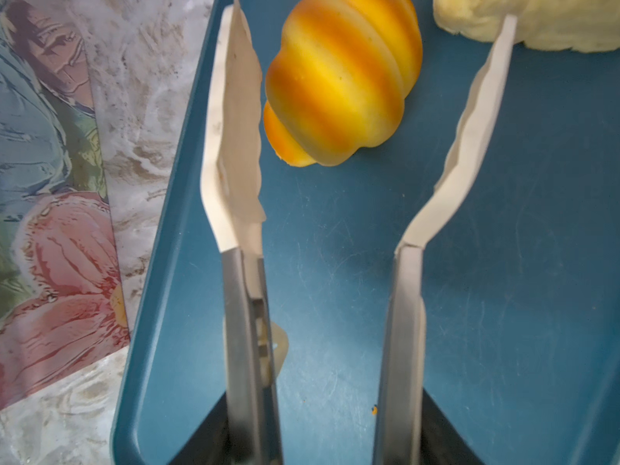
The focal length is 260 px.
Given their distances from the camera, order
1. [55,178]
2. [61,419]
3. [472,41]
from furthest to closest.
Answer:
[61,419] → [55,178] → [472,41]

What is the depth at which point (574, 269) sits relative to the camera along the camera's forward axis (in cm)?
12.6

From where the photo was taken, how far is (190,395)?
0.595 feet

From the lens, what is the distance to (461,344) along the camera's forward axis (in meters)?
0.139

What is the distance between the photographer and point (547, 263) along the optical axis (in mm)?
129

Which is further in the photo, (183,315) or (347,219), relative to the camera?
(183,315)

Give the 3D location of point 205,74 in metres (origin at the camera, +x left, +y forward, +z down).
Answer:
(0.064, 0.165, -0.091)

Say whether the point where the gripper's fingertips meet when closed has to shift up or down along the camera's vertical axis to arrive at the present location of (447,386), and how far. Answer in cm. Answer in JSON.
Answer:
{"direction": "down", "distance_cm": 3.0}

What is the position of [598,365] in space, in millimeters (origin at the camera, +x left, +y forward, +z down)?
(-150, 126, 64)

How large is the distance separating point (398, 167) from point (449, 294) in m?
0.071

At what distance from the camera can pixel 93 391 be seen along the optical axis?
0.676 ft

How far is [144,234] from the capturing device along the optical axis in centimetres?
19.1

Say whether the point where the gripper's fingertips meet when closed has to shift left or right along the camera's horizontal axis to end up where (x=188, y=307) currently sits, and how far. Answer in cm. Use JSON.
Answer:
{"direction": "left", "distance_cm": 8.6}

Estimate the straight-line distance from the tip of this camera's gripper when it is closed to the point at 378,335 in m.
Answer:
0.063

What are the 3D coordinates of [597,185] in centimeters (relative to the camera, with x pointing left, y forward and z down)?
(-14.6, 12.3, -2.2)

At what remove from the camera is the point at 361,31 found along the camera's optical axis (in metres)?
0.104

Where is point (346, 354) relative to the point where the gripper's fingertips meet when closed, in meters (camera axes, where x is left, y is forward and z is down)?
(-0.016, 0.058, 0.017)

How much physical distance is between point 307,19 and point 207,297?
0.507 ft

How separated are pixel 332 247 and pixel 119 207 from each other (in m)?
0.156

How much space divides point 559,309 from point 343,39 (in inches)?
6.40

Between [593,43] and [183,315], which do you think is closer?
[593,43]

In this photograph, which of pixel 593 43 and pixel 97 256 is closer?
pixel 593 43

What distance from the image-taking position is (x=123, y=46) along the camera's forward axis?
189 millimetres

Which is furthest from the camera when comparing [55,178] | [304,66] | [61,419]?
[61,419]

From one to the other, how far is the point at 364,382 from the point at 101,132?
239 millimetres

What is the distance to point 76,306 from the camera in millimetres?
167

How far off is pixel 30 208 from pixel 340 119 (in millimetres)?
172
